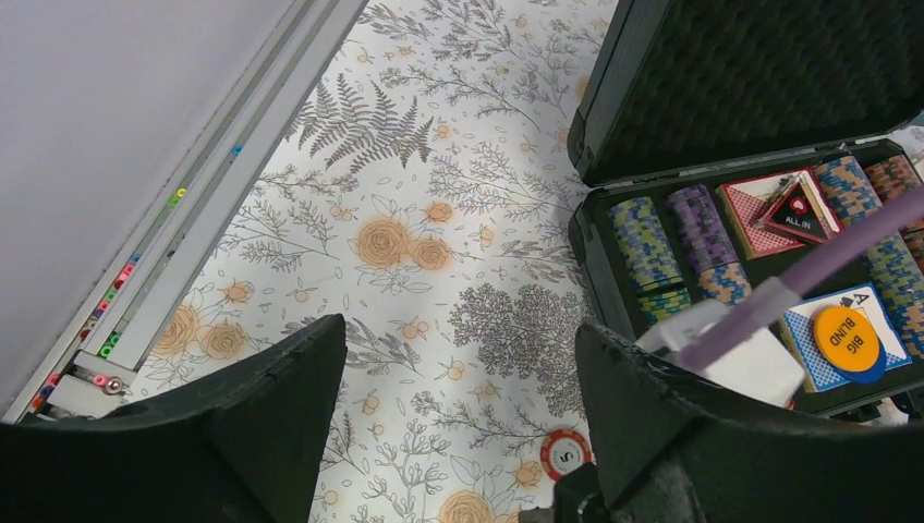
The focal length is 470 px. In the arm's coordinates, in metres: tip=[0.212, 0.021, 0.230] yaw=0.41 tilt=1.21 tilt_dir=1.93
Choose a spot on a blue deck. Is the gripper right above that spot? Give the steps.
Blue deck: pixel (803, 336)
Where the gripper would land: (420, 386)
Offset right in the image ≈ 0.281 m
Offset up in the image ≈ 0.034 m
Image right, in the arm's axes = (cos(yaw), sin(yaw)) = (cos(0.41), sin(0.41)) = (0.917, 0.399)
Image up, in the arm's axes = (-sin(yaw), cos(yaw)) = (-0.399, 0.917)
Move = offset right × image right + offset up × image up = 0.281 × (0.917, 0.399) + 0.034 × (-0.399, 0.917) = (0.244, 0.143) m
New position = tip + move = (0.212, 0.021) + (0.244, 0.143) = (0.456, 0.164) m
Length of the move = √(0.244² + 0.143²) = 0.283 m
Lined up (within 0.02 m)? 0.283 ≥ 0.02, so no
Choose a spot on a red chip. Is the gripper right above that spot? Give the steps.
Red chip: pixel (566, 453)
Where the gripper would land: (420, 386)
Offset right in the image ≈ 0.112 m
Offset up in the image ≈ -0.049 m
Image right, in the arm's axes = (cos(yaw), sin(yaw)) = (cos(0.41), sin(0.41)) = (0.917, 0.399)
Image up, in the arm's axes = (-sin(yaw), cos(yaw)) = (-0.399, 0.917)
Move = offset right × image right + offset up × image up = 0.112 × (0.917, 0.399) + (-0.049) × (-0.399, 0.917) = (0.122, 0.000) m
New position = tip + move = (0.212, 0.021) + (0.122, 0.000) = (0.334, 0.021) m
Length of the move = √(0.122² + 0.000²) = 0.122 m
Lined up (within 0.02 m)? 0.122 ≥ 0.02, so no
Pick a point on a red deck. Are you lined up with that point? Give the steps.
Red deck: pixel (754, 203)
Where the gripper would land: (420, 386)
Offset right in the image ≈ 0.266 m
Offset up in the image ≈ 0.144 m
Image right, in the arm's axes = (cos(yaw), sin(yaw)) = (cos(0.41), sin(0.41)) = (0.917, 0.399)
Image up, in the arm's axes = (-sin(yaw), cos(yaw)) = (-0.399, 0.917)
Move = offset right × image right + offset up × image up = 0.266 × (0.917, 0.399) + 0.144 × (-0.399, 0.917) = (0.186, 0.238) m
New position = tip + move = (0.212, 0.021) + (0.186, 0.238) = (0.398, 0.259) m
Length of the move = √(0.186² + 0.238²) = 0.302 m
Lined up (within 0.02 m)? 0.302 ≥ 0.02, so no
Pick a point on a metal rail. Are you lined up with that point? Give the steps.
Metal rail: pixel (207, 207)
Where the gripper would land: (420, 386)
Offset right in the image ≈ -0.185 m
Offset up in the image ≈ 0.147 m
Image right, in the arm's axes = (cos(yaw), sin(yaw)) = (cos(0.41), sin(0.41)) = (0.917, 0.399)
Image up, in the arm's axes = (-sin(yaw), cos(yaw)) = (-0.399, 0.917)
Move = offset right × image right + offset up × image up = -0.185 × (0.917, 0.399) + 0.147 × (-0.399, 0.917) = (-0.228, 0.061) m
New position = tip + move = (0.212, 0.021) + (-0.228, 0.061) = (-0.016, 0.082) m
Length of the move = √((-0.228)² + 0.061²) = 0.236 m
Lined up (within 0.02 m)? 0.236 ≥ 0.02, so no
